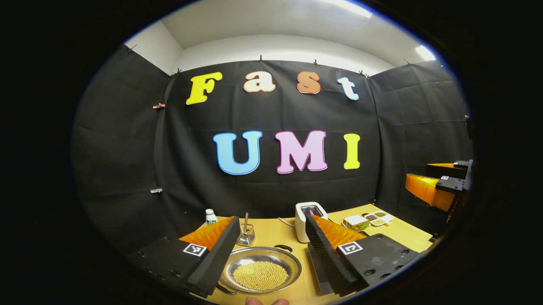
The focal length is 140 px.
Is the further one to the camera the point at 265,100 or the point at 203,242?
the point at 265,100

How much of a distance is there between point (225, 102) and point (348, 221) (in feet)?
3.808

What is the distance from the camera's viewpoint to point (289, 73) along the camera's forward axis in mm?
916

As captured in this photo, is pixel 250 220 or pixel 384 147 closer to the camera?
pixel 250 220

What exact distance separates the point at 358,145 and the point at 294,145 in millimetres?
543

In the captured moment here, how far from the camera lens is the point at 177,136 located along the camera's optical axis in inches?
33.17

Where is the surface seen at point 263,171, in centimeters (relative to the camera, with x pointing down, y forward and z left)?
(12.1, 91.2, 7.1)

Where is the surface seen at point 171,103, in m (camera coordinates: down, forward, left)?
(-0.496, 0.839, 0.871)

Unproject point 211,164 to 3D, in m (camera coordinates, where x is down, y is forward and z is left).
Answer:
(0.071, 0.872, 0.433)

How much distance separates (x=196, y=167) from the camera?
852mm

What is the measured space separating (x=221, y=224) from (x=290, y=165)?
2.737ft

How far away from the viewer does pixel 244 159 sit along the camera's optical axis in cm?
90.2

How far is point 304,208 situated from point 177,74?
5.395 feet

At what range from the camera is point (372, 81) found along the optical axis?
0.932 meters

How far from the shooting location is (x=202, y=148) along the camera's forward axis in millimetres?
868

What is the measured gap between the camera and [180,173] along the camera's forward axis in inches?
32.50

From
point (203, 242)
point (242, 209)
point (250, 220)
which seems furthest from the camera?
point (242, 209)

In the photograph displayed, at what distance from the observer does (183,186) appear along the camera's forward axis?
2.696ft

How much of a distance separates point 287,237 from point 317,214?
211 mm

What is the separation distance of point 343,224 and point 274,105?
967 millimetres

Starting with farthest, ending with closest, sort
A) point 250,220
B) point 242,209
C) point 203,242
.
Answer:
1. point 242,209
2. point 250,220
3. point 203,242

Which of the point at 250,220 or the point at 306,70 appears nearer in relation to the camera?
the point at 250,220

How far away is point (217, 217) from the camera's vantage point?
808 mm
